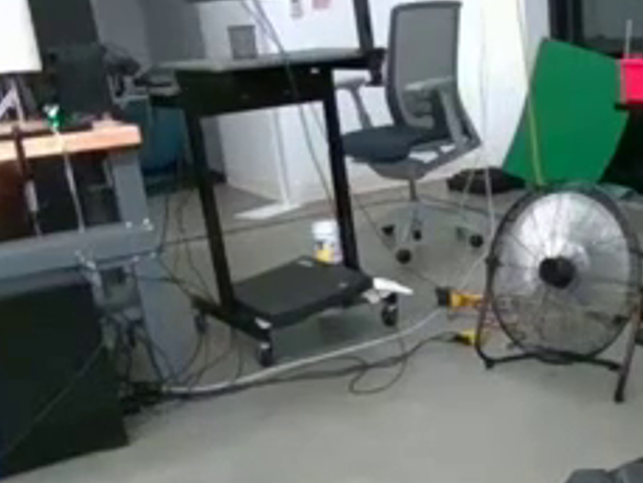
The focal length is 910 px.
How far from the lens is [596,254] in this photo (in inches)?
101.72

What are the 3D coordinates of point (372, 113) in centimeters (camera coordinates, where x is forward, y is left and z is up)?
(406.5, -23.6, 54.4)

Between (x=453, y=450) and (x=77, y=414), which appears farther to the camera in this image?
(x=77, y=414)

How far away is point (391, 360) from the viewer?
119.05 inches

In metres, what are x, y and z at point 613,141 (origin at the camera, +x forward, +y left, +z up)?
(3.949, -1.290, 0.454)

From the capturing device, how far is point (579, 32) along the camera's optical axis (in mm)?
4841

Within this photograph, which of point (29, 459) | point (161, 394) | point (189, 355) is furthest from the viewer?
point (189, 355)

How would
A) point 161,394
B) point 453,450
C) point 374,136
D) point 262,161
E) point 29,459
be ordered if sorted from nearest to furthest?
point 453,450 → point 29,459 → point 161,394 → point 374,136 → point 262,161

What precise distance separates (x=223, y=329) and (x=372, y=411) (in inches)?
41.97

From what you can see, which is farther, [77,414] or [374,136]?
[374,136]

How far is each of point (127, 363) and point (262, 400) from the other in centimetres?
40.7

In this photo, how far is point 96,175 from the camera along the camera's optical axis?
2515mm

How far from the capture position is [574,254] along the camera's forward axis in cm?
263.4

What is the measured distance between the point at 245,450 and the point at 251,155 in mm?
2992

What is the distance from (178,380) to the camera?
3.077m

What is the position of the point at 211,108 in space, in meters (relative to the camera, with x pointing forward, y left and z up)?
(2.807, 0.291, 0.373)

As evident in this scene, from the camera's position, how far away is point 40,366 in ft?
8.230

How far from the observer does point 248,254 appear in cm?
436.5

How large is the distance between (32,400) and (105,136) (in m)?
0.734

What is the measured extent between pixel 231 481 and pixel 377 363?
80.2 centimetres

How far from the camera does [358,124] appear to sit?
403.4 cm

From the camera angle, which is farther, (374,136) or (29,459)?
(374,136)

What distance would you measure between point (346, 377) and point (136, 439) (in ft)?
2.119
